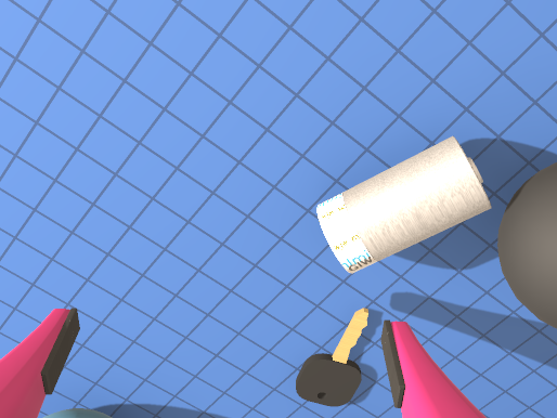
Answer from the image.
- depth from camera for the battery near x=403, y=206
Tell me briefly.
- The battery near x=403, y=206 is at a depth of 19.0 cm.
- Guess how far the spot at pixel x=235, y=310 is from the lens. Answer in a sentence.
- Looking through the camera, the spot at pixel x=235, y=310 is about 24.1 cm away.
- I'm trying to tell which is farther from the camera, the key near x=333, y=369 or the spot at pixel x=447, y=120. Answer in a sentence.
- Between the key near x=333, y=369 and the spot at pixel x=447, y=120, the greater distance from the camera belongs to the key near x=333, y=369.
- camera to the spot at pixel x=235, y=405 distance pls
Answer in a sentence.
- From where the picture was taken, the spot at pixel x=235, y=405 is about 26.8 cm away.
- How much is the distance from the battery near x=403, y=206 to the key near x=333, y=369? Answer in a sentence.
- The 3D distance between the battery near x=403, y=206 and the key near x=333, y=369 comes to 9.3 cm.
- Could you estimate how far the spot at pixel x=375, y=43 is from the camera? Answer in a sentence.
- Looking through the camera, the spot at pixel x=375, y=43 is about 18.9 cm away.
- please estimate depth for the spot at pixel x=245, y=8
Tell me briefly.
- The spot at pixel x=245, y=8 sits 18.3 cm from the camera.
